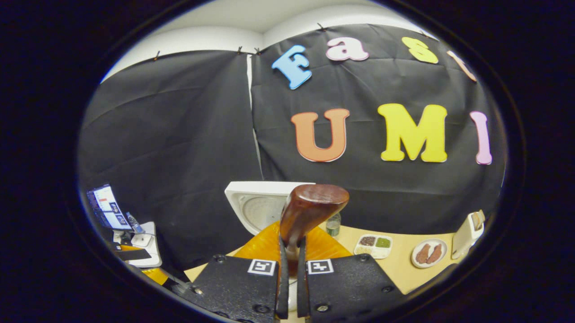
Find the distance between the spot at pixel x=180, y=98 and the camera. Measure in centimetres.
76 centimetres

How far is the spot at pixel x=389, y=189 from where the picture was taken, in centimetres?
59 centimetres

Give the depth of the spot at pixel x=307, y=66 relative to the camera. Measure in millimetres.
680 millimetres

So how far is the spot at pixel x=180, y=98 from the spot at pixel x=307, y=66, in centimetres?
96 centimetres

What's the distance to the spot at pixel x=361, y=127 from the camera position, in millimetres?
626 millimetres

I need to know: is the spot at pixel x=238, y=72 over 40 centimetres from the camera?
yep

